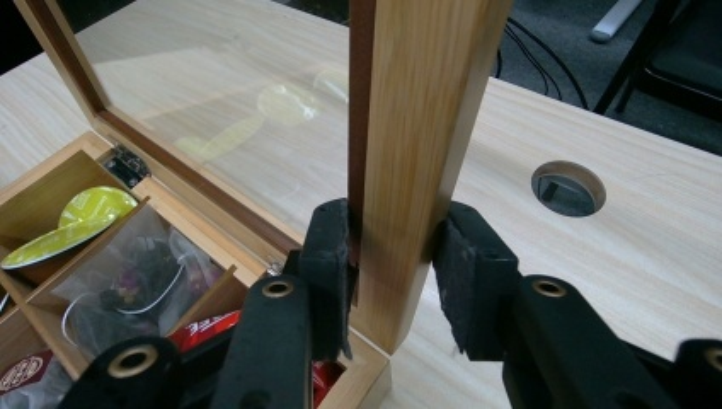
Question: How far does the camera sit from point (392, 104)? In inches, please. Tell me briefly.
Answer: Along the camera's viewing axis, point (392, 104) is 2.7in out.

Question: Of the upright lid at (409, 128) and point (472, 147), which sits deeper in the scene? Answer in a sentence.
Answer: Of the upright lid at (409, 128) and point (472, 147), the more remote from the camera is point (472, 147).

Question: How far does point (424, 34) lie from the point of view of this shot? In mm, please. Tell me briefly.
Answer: The camera sees point (424, 34) at a depth of 57mm.

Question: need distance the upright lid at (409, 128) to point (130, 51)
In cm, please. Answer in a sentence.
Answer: The upright lid at (409, 128) and point (130, 51) sit about 46.2cm from each other.

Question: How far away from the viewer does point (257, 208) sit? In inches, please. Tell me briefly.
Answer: Along the camera's viewing axis, point (257, 208) is 6.5in out.

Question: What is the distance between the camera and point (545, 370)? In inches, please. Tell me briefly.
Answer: The z-distance from the camera to point (545, 370) is 2.2in.

